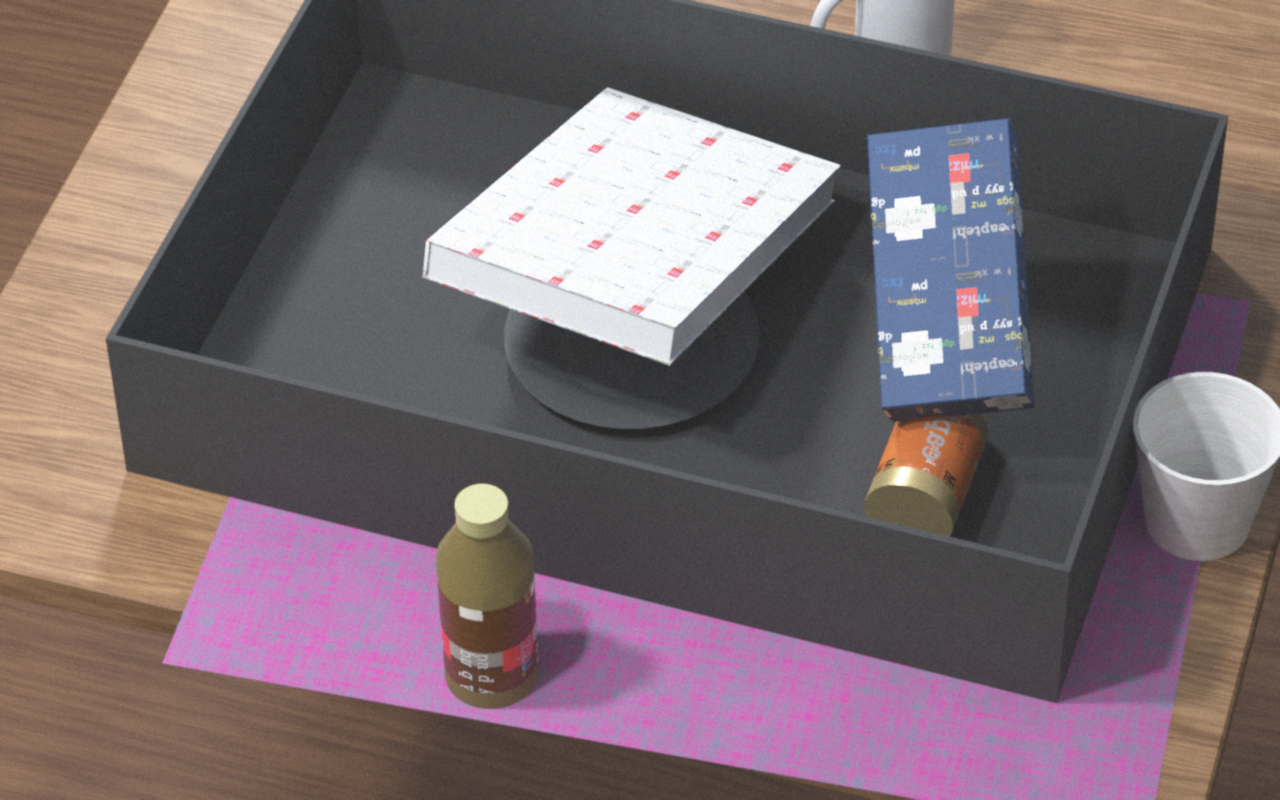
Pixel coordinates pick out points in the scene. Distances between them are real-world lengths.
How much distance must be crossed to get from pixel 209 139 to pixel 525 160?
272 millimetres

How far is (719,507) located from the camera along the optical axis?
2.387 meters

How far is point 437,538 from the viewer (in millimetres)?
2496

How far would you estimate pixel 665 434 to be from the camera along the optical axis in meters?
2.561

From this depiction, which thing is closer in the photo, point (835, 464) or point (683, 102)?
point (835, 464)

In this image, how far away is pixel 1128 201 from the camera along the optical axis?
2658 millimetres

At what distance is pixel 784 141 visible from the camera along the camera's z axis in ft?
8.931

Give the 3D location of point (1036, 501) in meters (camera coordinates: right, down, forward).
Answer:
(0.245, 0.063, 2.519)

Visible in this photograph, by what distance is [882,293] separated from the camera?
249.0cm

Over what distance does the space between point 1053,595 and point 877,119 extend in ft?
1.491

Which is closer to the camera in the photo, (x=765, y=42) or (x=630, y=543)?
(x=630, y=543)

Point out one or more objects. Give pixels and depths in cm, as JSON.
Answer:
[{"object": "bottle", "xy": [927, 472], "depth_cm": 246.3}]

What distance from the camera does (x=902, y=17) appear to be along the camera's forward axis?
270.5cm

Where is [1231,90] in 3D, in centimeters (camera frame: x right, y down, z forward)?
(40.3, -21.1, 277.5)

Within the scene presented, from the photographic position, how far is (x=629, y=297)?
2.466 m

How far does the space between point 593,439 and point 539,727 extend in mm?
229

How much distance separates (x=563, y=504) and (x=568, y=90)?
42.2cm

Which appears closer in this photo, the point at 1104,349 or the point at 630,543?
the point at 630,543
